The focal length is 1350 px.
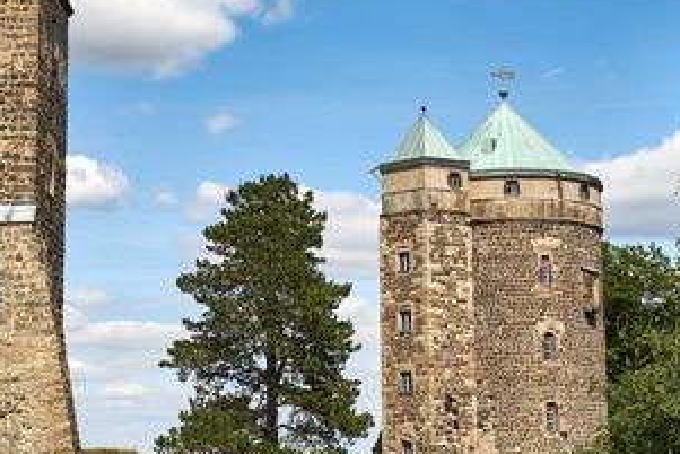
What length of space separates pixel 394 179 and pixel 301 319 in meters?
6.88

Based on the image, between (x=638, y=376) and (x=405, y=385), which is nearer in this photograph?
(x=638, y=376)

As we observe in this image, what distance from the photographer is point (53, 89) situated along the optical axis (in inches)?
1004

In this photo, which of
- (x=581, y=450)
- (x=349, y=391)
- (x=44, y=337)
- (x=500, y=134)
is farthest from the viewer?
(x=500, y=134)

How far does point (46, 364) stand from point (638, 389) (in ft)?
35.5

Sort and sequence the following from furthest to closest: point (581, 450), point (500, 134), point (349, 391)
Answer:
point (500, 134) > point (349, 391) > point (581, 450)

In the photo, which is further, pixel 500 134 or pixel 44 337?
pixel 500 134

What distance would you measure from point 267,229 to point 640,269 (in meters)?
19.7

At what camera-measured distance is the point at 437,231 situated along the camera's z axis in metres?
43.3

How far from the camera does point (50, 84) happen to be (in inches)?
997

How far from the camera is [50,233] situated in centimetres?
2500

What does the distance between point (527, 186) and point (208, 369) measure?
1282 cm

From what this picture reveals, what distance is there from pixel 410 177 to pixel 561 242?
5.67m

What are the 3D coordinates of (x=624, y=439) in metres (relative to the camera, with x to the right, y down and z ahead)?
(5.30, 3.97, 25.82)

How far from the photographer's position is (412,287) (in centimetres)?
4302

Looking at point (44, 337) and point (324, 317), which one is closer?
point (44, 337)

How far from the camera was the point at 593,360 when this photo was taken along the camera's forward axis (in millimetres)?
45201

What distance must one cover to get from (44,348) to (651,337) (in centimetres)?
1200

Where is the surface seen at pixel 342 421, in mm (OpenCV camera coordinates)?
(55, 5590, 39121)

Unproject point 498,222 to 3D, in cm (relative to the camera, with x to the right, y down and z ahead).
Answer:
(518, -15, 4506)

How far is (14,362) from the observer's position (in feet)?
76.7

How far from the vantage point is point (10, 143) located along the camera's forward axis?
24.0m

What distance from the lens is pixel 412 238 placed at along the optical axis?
142 feet
